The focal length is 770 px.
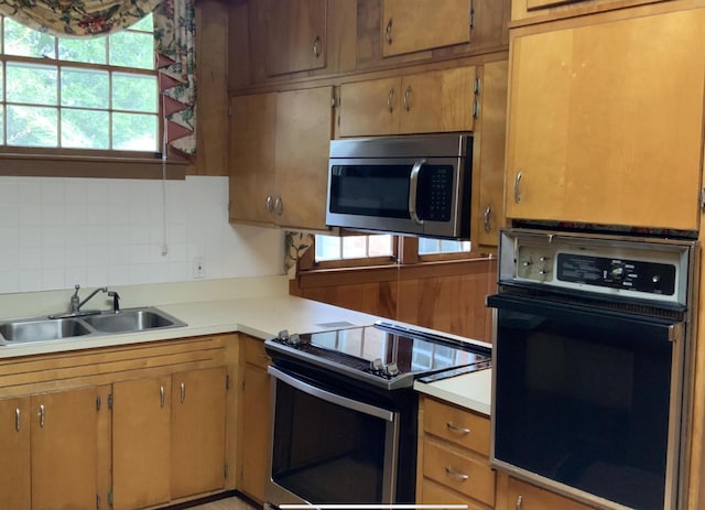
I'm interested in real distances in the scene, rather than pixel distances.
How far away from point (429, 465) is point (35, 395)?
153cm

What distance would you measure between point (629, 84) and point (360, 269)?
2731 mm

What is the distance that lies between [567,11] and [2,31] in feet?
8.19

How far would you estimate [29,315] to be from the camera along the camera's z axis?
3.44m

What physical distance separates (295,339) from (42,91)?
162 centimetres

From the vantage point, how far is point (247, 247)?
161 inches

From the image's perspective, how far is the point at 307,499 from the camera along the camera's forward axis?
298cm

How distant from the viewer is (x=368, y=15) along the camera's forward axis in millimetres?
3047

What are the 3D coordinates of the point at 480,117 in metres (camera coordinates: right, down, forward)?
(0.43, -0.46, 2.61)

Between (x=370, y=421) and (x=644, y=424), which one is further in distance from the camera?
(x=370, y=421)

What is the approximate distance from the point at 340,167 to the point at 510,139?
1094mm

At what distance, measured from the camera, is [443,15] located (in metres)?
2.71

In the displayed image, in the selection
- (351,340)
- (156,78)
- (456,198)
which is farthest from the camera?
(156,78)

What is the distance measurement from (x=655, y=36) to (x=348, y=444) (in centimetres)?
170

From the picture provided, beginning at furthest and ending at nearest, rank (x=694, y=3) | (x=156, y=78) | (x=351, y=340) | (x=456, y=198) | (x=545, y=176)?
(x=156, y=78) > (x=351, y=340) > (x=456, y=198) > (x=545, y=176) > (x=694, y=3)

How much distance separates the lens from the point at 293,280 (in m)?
4.25

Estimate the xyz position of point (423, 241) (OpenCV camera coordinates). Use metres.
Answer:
(0.45, -0.08, 4.95)

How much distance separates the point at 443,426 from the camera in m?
2.49

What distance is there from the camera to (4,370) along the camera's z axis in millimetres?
2895

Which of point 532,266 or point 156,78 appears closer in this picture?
point 532,266

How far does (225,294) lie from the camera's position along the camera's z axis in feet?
13.2

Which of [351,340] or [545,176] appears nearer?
[545,176]

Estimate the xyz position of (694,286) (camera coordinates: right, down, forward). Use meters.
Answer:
(0.80, 0.08, 1.82)
